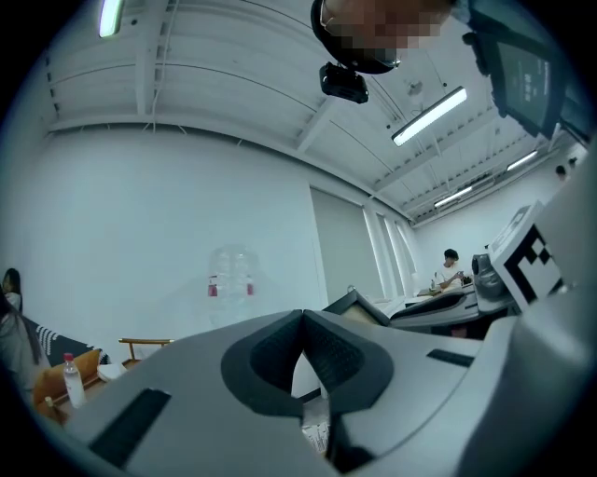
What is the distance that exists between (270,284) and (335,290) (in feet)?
2.602

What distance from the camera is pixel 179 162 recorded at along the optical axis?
100.7 cm

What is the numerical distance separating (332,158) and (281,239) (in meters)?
1.589

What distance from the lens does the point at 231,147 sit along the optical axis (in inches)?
54.84

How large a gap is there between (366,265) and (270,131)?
2.327 meters

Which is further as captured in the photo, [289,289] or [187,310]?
[289,289]

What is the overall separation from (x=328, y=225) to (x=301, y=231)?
0.534 meters

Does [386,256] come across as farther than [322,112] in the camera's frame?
Yes

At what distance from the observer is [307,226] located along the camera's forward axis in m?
1.567

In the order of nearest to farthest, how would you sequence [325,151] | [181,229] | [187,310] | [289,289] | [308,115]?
[187,310], [181,229], [289,289], [308,115], [325,151]

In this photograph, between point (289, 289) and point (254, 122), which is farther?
point (254, 122)

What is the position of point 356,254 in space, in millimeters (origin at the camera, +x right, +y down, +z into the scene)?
(875, 224, 2007)

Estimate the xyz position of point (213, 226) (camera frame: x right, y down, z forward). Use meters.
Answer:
(-0.689, -0.106, 1.033)

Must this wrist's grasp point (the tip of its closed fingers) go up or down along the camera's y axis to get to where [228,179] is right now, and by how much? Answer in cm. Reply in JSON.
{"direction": "up", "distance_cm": 65.2}

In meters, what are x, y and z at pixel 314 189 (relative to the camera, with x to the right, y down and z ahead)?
(0.243, -0.748, 2.002)

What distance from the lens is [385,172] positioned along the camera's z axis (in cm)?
227.8

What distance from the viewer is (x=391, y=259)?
270.1cm

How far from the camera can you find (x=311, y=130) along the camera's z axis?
4.571ft

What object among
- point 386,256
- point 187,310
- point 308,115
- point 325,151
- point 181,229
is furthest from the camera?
point 386,256

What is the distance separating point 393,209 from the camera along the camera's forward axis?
3380 millimetres

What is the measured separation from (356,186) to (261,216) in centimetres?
214.0

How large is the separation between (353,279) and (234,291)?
5.088 ft

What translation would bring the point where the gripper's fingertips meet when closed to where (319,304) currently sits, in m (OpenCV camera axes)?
(0.198, 0.574, 1.180)

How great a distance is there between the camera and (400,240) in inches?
121.93

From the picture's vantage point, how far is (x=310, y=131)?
1408 mm

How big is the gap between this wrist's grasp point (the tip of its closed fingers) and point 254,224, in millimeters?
1206

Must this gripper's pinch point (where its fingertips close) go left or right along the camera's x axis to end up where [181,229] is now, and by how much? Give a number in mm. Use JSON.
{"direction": "left", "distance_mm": 898}
